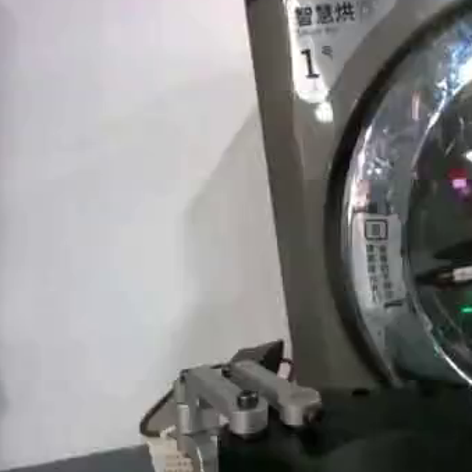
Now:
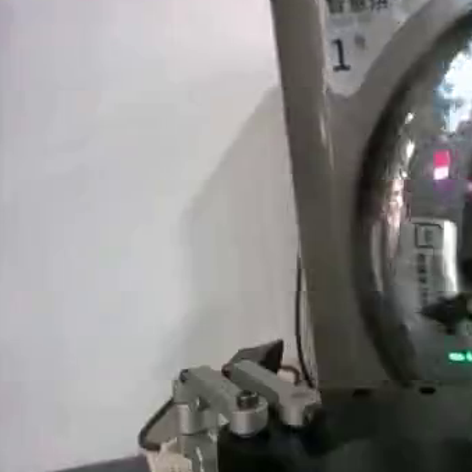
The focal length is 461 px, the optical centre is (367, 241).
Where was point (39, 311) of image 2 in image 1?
[48, 306]
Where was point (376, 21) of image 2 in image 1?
[342, 32]
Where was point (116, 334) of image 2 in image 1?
[120, 329]
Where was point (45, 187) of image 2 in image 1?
[51, 188]
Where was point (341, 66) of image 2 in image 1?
[310, 74]
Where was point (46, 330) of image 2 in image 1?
[55, 325]
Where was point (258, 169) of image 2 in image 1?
[254, 168]
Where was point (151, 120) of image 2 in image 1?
[151, 122]
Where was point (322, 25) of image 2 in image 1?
[291, 37]
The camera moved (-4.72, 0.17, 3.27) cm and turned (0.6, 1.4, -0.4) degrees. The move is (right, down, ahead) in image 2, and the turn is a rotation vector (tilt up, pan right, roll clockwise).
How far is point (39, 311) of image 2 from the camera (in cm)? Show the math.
Match in image 1: (48, 306)
Lens distortion: small
Corrected for the turn = (48, 306) rotated by (-0.6, -1.4, 0.4) degrees = (30, 310)
Shift in x = 30 - 39 = -9 px, too small to triangulate
Depth ≈ 121.2 cm
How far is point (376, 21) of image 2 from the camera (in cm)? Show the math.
Match in image 1: (342, 32)
Lens distortion: small
Corrected for the turn = (342, 32) rotated by (-0.6, -1.4, 0.4) degrees = (332, 37)
Shift in x = 332 - 376 = -44 px
Pixels from centre = 332 - 367 = -35 px
Depth = (focal length * move right - pixels from centre * move ahead) / shift = (461 * (-4.72) - (-35) * 3.27) / (-44) = (-2175.92 - (-114.45)) / (-44) = -2061.47 / (-44) = 46.9 cm
